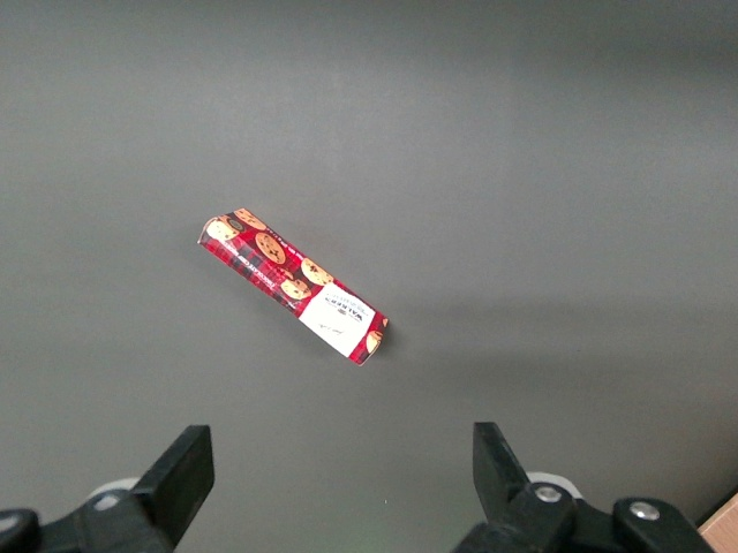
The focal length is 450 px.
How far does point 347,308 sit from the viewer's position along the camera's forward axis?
0.527m

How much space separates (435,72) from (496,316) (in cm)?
30.7

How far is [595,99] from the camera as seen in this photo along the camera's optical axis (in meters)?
0.519

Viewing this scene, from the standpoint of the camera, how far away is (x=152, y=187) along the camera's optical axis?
54.2 cm

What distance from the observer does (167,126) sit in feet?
1.728

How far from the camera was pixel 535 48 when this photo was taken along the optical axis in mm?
506

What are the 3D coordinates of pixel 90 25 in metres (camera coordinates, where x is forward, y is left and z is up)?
(0.501, 0.317, 0.289)

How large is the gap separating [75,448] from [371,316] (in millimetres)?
463

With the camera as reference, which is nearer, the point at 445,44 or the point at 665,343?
the point at 445,44

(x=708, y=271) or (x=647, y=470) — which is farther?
(x=647, y=470)

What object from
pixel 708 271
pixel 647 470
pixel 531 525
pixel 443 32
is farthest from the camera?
pixel 647 470

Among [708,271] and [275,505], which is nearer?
[708,271]

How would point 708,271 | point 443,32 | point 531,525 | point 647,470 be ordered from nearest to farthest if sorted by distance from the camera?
1. point 531,525
2. point 443,32
3. point 708,271
4. point 647,470

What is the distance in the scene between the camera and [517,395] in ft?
1.988

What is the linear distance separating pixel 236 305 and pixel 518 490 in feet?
1.691

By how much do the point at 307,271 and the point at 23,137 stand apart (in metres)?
0.374

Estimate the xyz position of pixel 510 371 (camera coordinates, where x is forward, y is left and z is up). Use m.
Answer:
(0.597, -0.185, -0.119)

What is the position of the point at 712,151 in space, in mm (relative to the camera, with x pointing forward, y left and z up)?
(535, -409, 158)

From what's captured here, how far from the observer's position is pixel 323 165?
0.538 m

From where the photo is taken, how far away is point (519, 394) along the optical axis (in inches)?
23.84

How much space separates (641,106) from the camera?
522 millimetres

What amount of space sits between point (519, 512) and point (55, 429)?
28.22 inches

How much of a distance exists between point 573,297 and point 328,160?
356mm
